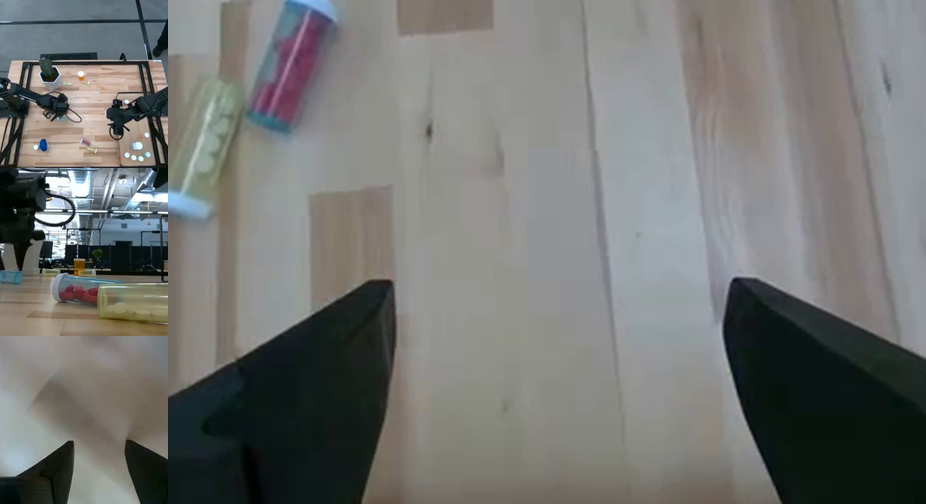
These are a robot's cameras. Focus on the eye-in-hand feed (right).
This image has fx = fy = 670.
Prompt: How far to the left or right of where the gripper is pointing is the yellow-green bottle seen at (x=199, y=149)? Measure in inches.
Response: Left 5.8 inches.

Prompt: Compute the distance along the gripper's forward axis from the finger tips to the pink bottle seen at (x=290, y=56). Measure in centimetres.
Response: 21.2 centimetres.

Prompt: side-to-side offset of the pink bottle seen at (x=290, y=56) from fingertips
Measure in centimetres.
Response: Left 10.7 centimetres.

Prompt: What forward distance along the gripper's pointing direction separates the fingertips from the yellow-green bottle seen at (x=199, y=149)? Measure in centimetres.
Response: 19.5 centimetres.

